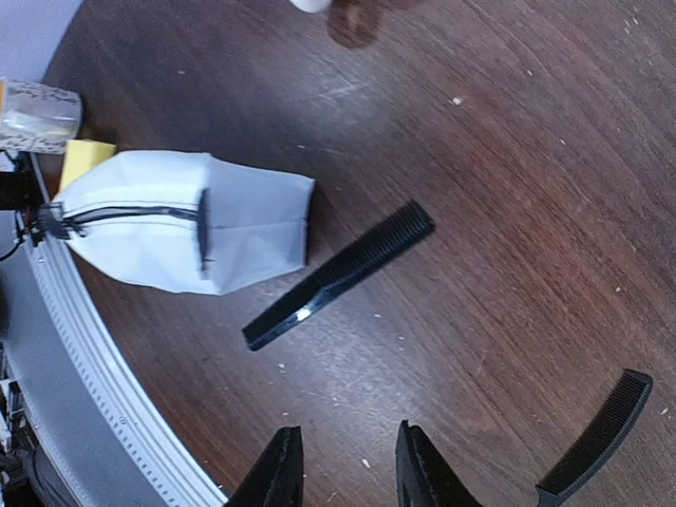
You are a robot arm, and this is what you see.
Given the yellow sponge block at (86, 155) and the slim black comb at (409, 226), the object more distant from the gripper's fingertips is the yellow sponge block.
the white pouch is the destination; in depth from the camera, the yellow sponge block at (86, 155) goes closer
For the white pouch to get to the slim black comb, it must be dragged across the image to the right.
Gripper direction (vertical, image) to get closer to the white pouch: up.
